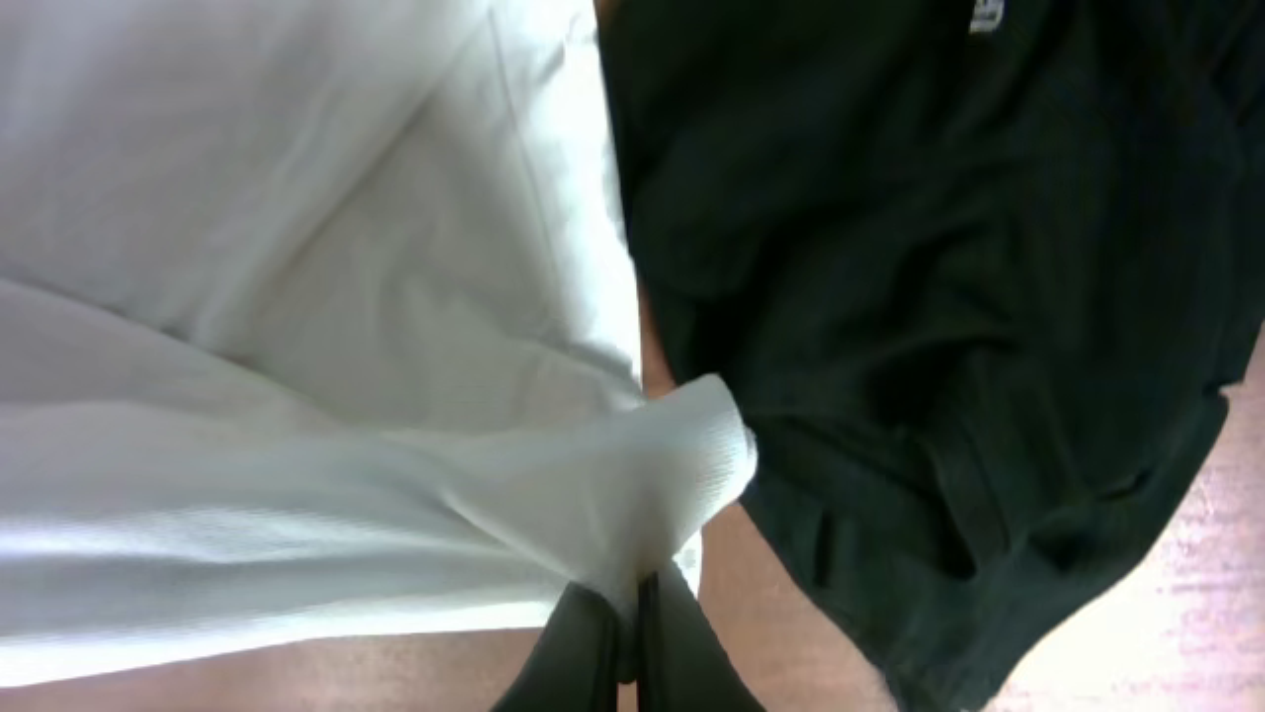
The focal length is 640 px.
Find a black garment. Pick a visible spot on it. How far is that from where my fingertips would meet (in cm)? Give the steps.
Where the fingertips would meet: pixel (625, 590), depth ≈ 9.5 cm
Black garment: pixel (945, 208), depth ≈ 20.3 cm
Ahead = object depth − fingertip depth = 20.3 − 9.5 = 10.8 cm
Right of the fingertips ≈ 10.2 cm
Down from the fingertips ≈ -8.1 cm
Straight-line distance = √(ahead² + right² + down²) = √(10.8² + 10.2² + (-8.1)²) = 16.9 cm
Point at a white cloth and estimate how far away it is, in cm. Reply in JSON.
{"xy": [287, 345], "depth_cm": 23.5}
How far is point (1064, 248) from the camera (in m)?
0.195
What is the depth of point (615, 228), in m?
0.220
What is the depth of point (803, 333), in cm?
21.6
